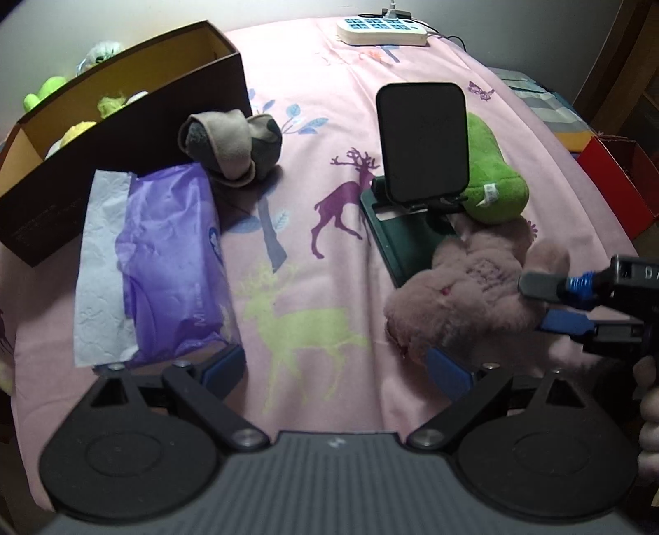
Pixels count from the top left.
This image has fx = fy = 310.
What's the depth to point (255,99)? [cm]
Approximately 35.5 centimetres.
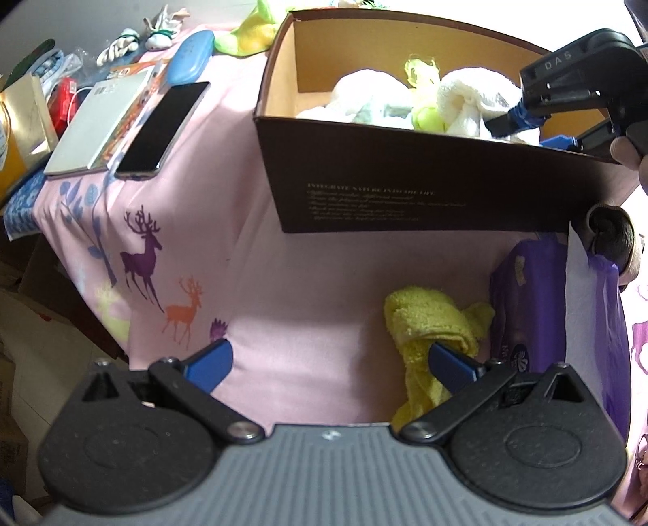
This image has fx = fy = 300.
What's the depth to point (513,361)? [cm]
Approximately 15.4 centimetres.
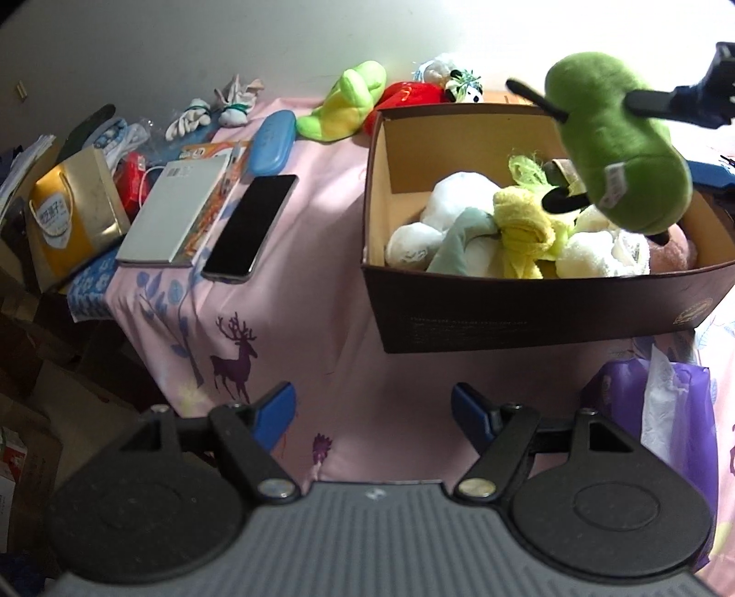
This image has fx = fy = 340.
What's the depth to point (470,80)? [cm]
Approximately 45.4 centimetres.
